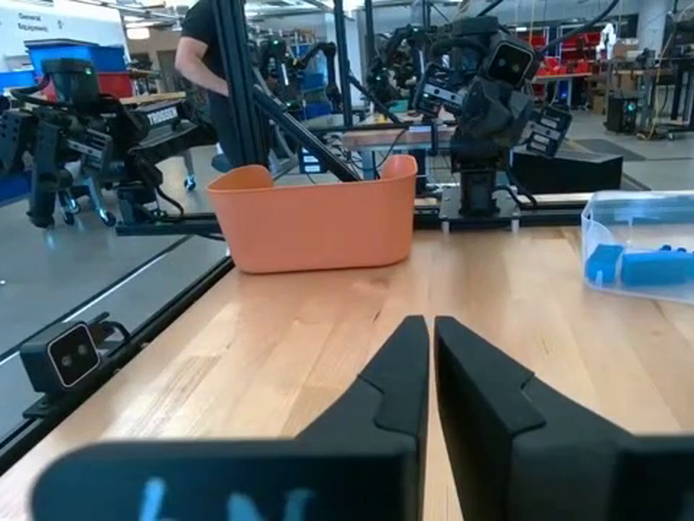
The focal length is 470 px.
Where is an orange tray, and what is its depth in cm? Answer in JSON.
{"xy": [317, 226], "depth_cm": 56.9}
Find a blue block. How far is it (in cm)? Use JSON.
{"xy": [603, 259], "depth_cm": 49.1}
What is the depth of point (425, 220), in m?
0.741
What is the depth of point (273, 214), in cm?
56.3
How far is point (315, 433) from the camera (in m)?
0.058
